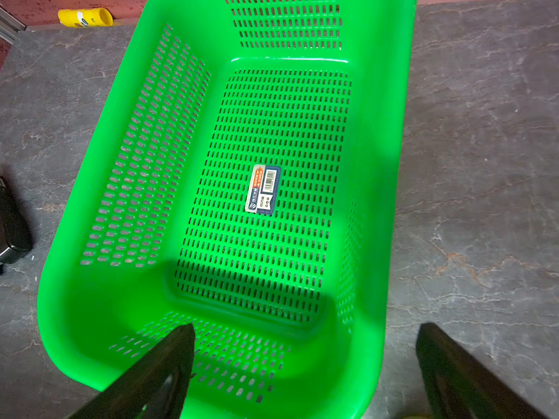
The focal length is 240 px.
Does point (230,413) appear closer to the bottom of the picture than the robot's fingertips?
Yes.
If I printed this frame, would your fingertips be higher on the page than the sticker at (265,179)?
No.
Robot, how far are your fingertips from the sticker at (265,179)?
Estimated at 20.5 centimetres.
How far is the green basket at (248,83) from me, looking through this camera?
Maybe 31.6 centimetres.
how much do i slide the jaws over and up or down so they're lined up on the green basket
The offset is 7.4 centimetres left and 8.4 centimetres up.
